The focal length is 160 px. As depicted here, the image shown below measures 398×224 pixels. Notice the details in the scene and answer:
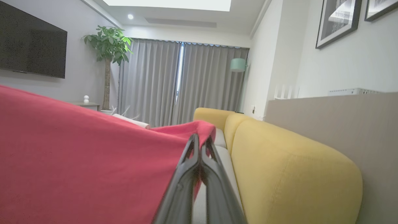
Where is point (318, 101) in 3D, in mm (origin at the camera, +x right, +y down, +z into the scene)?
(630, -53, 841)

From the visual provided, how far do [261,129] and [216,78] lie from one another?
2.872 metres

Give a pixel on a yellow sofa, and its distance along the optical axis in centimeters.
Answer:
[282, 164], 51.4 centimeters

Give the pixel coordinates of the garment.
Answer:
[71,151]

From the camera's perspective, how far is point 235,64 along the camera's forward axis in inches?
122.56

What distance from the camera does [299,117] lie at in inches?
39.54

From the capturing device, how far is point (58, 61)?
2348 millimetres

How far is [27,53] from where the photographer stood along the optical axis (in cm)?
191.9

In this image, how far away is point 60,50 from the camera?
2.362m

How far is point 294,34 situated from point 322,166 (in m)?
1.640

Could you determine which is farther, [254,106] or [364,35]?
[254,106]

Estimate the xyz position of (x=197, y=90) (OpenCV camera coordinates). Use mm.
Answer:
(-39, -490, 3755)

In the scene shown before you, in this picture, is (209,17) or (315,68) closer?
(315,68)

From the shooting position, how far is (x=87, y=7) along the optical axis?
288.8cm

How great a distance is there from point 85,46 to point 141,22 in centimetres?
132.9

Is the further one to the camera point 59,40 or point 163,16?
point 163,16

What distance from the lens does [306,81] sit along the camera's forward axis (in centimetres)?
148.4

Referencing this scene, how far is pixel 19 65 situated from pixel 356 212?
310.5 cm

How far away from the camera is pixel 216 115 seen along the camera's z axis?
110.55 inches

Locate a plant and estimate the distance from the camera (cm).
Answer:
(108, 44), 299.8 cm
